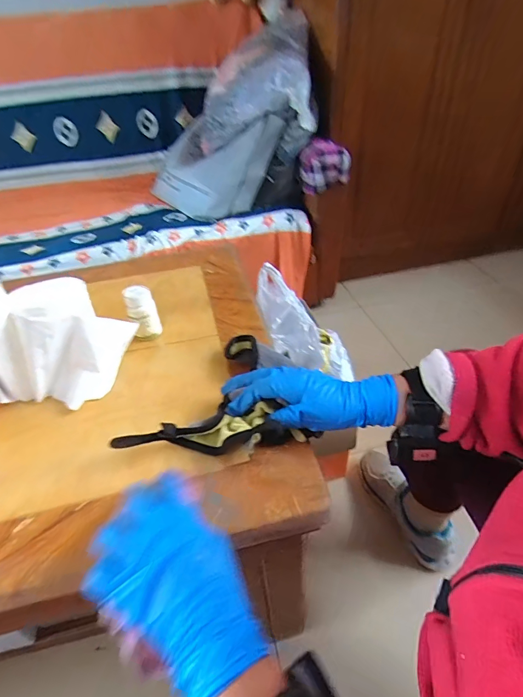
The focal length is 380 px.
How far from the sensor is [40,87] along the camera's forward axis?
126.0 cm

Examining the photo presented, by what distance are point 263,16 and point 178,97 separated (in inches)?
15.58

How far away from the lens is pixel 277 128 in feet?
3.659

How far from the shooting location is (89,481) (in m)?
0.416

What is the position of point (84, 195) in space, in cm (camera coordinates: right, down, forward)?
(-67.2, -58.0, 145.8)

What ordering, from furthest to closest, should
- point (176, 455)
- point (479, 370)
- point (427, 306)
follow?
point (427, 306) > point (176, 455) > point (479, 370)

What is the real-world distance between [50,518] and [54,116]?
4.536 ft

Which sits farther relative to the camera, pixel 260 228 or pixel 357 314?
pixel 357 314

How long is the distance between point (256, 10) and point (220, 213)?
76.5 cm

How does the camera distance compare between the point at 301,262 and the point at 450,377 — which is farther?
the point at 301,262

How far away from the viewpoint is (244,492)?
40.0cm

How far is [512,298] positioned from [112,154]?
1.676 metres

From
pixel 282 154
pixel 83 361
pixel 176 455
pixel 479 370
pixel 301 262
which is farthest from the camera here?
pixel 301 262

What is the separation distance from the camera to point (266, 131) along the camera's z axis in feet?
3.514

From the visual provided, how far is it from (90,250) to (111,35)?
0.757 meters

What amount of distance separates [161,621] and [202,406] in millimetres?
247

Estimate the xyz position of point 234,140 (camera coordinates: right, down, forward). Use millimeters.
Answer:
(-74, -579, 1065)

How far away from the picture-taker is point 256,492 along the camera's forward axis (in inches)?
15.69

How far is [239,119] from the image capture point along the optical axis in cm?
114.1

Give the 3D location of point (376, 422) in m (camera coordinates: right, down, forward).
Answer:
(0.126, 0.081, 0.422)

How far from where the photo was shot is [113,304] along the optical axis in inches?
27.06

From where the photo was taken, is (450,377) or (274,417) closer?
(450,377)

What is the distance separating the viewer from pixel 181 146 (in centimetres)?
127.7
